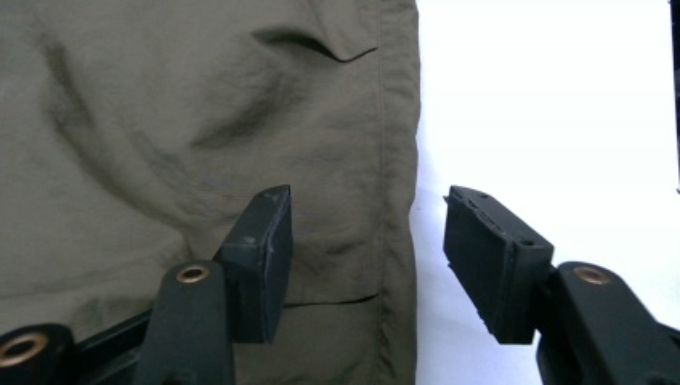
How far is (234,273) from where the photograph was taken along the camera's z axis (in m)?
0.073

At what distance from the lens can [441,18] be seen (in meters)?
0.189

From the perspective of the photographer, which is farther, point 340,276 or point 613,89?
point 613,89

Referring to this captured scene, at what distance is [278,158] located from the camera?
0.503 ft

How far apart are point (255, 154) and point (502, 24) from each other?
15.3 cm

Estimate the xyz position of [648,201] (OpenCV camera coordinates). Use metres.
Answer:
(0.144, 0.004, 0.160)

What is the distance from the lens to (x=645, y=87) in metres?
0.186

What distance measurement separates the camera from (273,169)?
0.497 feet

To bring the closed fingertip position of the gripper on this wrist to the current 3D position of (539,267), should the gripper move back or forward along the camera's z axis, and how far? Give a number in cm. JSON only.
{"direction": "back", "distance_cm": 4.0}

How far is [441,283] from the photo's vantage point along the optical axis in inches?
5.86

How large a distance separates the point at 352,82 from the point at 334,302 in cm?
10.0

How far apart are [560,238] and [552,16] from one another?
132 mm

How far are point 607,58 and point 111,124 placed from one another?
25.8 cm

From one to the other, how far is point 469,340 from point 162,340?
0.125m

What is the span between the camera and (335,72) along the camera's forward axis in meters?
0.168

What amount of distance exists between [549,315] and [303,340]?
0.086 meters

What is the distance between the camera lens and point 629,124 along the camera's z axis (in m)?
0.175

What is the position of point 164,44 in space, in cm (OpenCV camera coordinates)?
(-8.4, -7.2, 16.8)

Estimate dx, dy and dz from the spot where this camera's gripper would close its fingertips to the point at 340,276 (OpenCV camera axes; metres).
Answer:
(-0.008, 0.024, 0.022)

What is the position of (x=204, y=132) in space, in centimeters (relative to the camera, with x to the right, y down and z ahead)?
(-5.8, -2.6, 15.0)

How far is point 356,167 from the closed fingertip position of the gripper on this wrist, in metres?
0.045

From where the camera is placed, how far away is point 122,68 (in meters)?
0.163

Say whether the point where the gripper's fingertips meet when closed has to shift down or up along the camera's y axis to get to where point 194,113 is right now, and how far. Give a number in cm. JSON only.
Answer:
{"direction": "up", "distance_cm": 4.3}
